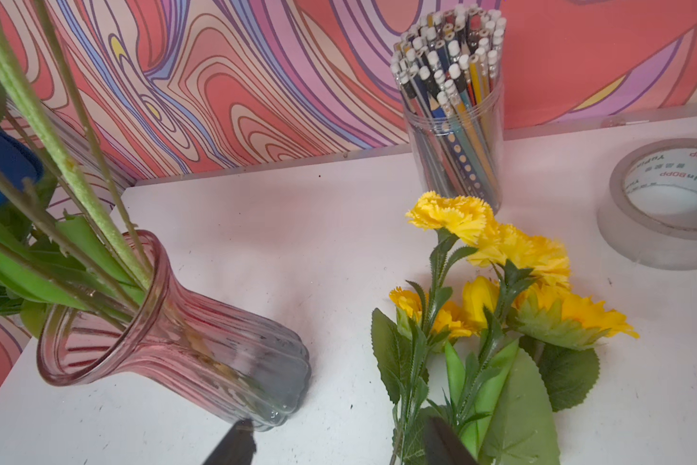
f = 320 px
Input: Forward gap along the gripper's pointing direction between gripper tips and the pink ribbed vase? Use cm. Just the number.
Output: 13.9
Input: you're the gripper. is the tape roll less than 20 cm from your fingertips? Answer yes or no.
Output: no
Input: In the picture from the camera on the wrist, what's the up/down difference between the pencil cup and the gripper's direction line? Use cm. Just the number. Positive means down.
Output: -4.3
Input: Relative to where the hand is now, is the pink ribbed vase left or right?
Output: left
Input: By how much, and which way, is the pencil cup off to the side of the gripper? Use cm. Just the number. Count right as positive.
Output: 10.0
